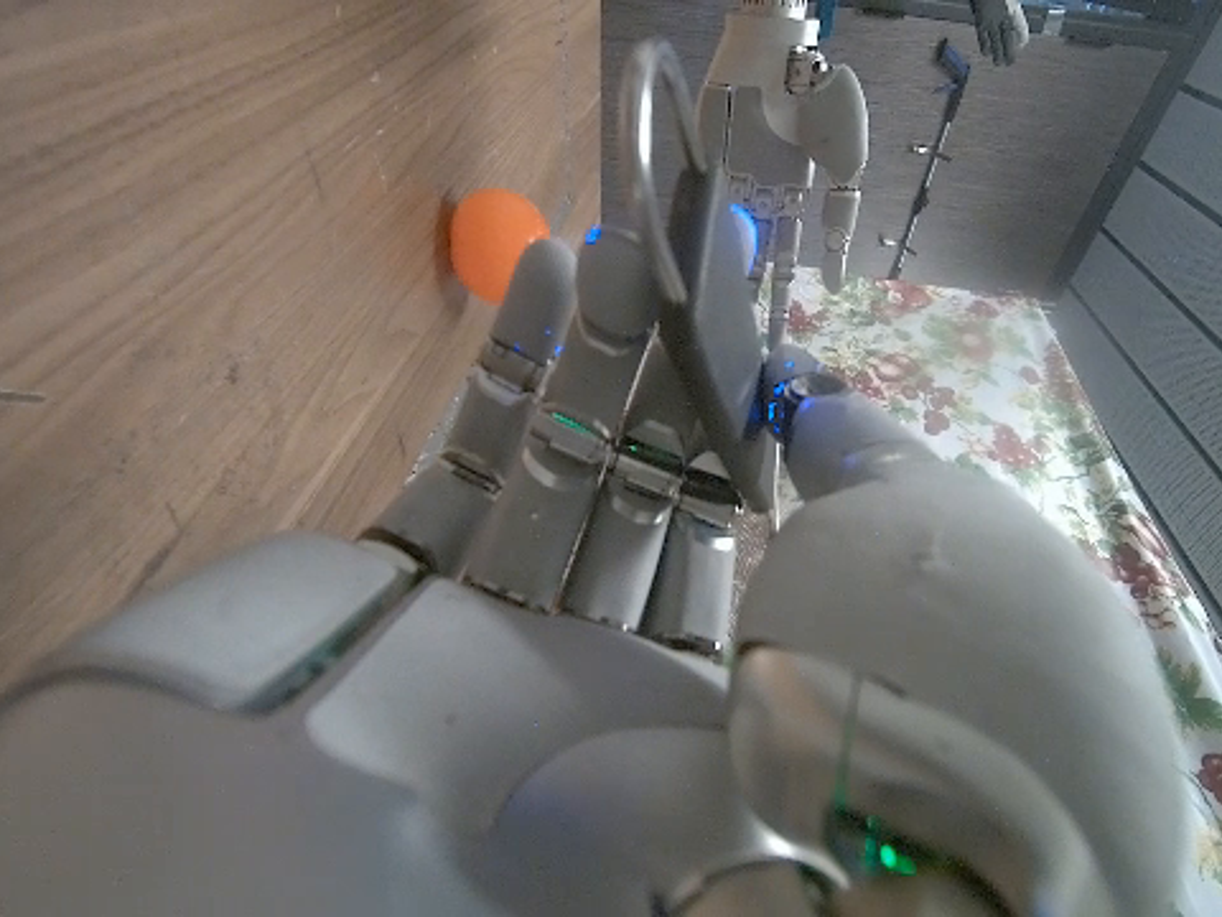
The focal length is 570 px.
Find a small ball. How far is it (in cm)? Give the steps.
Pixel: (500, 225)
Endpoints: (461, 279), (518, 198)
Apparent size = √((518 - 461)² + (279 - 198)²) = 99 px
Actual size ≈ 6.6 cm
Depth = focal length · actual size / apparent size = 570 · 6.6 / 99 = 38.0 cm
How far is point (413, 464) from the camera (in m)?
0.40
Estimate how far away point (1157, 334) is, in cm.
162.6
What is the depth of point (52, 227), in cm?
16.3
